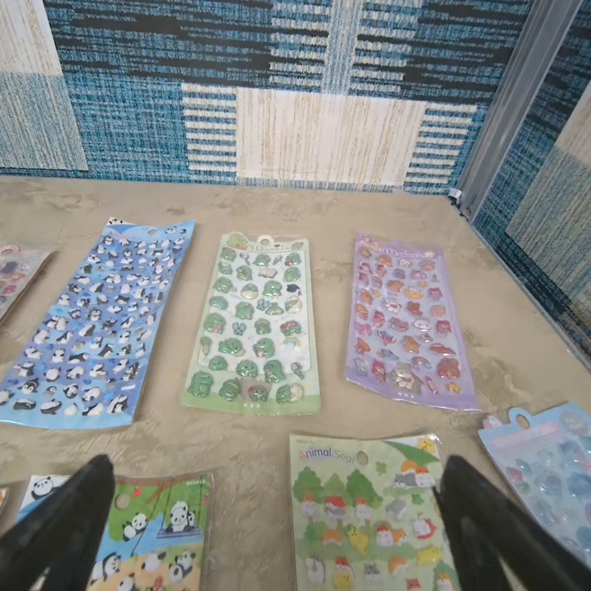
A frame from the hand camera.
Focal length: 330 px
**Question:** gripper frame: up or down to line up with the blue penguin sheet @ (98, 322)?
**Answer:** Down.

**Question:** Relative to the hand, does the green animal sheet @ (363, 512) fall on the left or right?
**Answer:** Right.

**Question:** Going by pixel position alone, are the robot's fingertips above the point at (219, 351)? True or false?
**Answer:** False.

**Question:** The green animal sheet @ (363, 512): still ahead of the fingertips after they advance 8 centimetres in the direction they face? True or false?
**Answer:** False.

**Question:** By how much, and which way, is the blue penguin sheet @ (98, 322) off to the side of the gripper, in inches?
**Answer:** 6 inches left.

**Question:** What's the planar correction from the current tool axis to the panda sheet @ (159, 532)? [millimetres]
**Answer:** 64 millimetres left, then 98 millimetres down.

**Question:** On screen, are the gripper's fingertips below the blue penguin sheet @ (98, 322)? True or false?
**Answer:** True.

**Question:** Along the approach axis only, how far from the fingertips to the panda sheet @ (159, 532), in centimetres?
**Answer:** 4 centimetres.

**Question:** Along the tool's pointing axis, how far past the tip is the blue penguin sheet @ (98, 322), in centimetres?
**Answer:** 17 centimetres.

